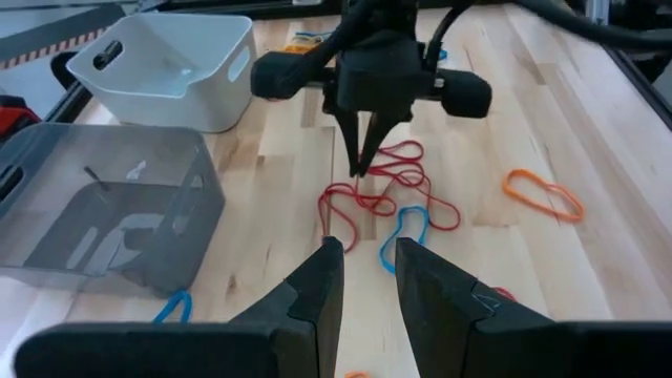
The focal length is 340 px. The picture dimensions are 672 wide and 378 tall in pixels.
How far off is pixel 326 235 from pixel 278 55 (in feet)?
0.53

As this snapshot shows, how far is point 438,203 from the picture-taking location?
0.33 metres

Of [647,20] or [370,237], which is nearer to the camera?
[370,237]

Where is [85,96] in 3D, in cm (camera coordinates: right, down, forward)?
(-36.1, -13.7, 48.0)

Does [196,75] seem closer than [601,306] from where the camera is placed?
No

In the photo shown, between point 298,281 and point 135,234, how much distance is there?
323 mm

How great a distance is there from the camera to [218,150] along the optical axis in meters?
0.40

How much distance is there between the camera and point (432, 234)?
1.020ft

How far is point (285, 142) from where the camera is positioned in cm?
40.0

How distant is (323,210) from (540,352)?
299 millimetres

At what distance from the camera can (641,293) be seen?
26.4 centimetres

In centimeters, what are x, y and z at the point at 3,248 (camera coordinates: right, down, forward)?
(-31.3, 5.2, 31.4)

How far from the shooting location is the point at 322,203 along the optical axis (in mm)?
343

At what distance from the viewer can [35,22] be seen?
2711mm

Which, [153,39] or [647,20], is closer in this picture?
[153,39]

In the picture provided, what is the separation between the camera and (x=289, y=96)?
261 mm

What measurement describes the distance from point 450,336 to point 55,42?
3.40 m
